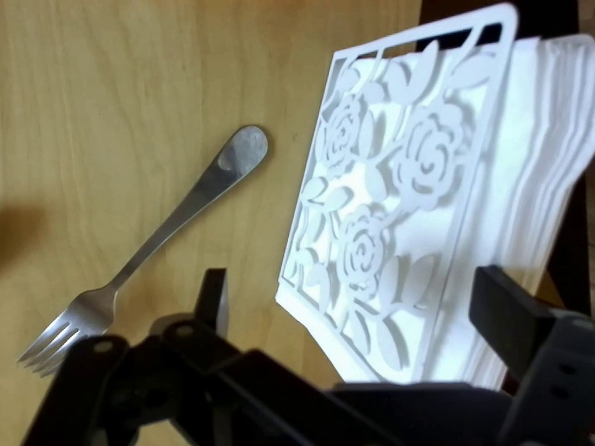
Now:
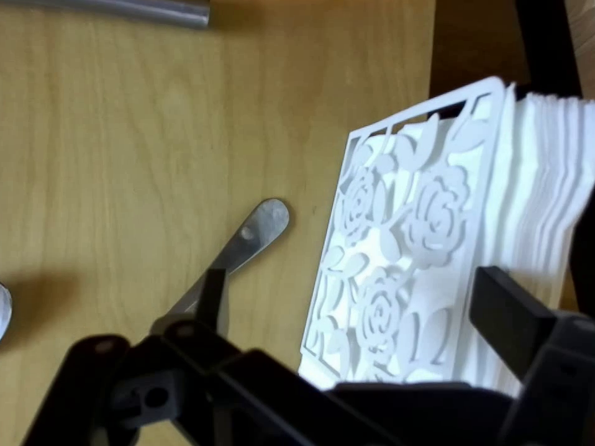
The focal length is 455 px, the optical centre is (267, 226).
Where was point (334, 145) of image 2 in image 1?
[317, 66]
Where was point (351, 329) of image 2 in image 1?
[331, 264]
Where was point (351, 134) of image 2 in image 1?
[335, 54]
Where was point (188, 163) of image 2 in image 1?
[158, 85]
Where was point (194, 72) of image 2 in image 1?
out of view
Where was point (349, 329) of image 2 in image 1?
[330, 264]
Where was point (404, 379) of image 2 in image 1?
[387, 318]
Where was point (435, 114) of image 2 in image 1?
[435, 41]
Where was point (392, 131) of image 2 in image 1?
[383, 56]
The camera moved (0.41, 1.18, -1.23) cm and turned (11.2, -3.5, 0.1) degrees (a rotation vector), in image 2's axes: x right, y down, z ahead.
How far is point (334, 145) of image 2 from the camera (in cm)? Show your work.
Match in image 1: (317, 66)
Lens distortion: small
With the camera's turn undone = (317, 66) rotated by (-11.2, 3.5, -0.1) degrees = (342, 160)
Shift in y = 160 − 145 = 15 px
Pixels from centre = 160 − 226 = -66 px
Depth = (focal length × move down − pixels from centre × move ahead) / shift = (455 × 1.18 − (-66) × (-1.23)) / 15 = (536.9 − 81.18) / 15 = 455.72 / 15 = 30.4 cm
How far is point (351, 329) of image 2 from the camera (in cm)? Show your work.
Match in image 1: (331, 264)
Lens distortion: small
With the camera's turn undone = (331, 264) rotated by (-11.2, 3.5, -0.1) degrees = (363, 357)
Shift in y = 357 − 329 = 28 px
Pixels from centre = 357 − 226 = 131 px
Depth = (focal length × move down − pixels from centre × move ahead) / shift = (455 × 1.18 − 131 × (-1.23)) / 28 = (536.9 − (-161.13)) / 28 = 698.03 / 28 = 24.9 cm
